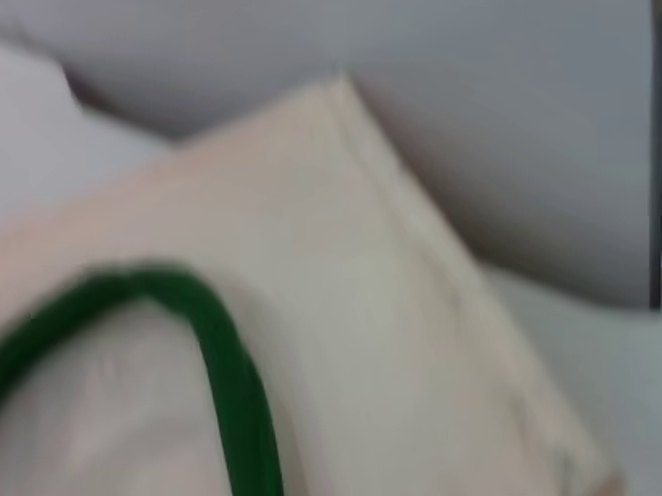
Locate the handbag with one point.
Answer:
[376, 324]

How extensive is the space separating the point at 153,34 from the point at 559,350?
0.260m

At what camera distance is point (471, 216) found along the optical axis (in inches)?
16.44

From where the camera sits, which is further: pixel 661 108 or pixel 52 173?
pixel 52 173

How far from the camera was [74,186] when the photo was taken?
19.03 inches

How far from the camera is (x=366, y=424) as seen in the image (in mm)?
306

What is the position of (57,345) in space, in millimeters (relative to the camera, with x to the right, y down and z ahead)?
(-101, 36, 372)

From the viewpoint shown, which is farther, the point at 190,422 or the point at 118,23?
the point at 118,23

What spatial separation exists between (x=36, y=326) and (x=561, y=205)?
20.5cm

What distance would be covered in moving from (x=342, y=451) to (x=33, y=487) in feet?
0.356

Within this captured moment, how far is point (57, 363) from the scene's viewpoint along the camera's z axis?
367 mm

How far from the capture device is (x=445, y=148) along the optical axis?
0.398m

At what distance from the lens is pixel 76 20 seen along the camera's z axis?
1.716ft

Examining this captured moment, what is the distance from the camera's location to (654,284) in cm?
36.7

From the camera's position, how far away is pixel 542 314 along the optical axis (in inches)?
14.22

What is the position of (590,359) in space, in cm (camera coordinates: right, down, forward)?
(9.2, 4.0, 34.2)

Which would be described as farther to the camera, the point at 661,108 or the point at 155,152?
the point at 155,152

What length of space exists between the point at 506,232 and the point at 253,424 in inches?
5.92
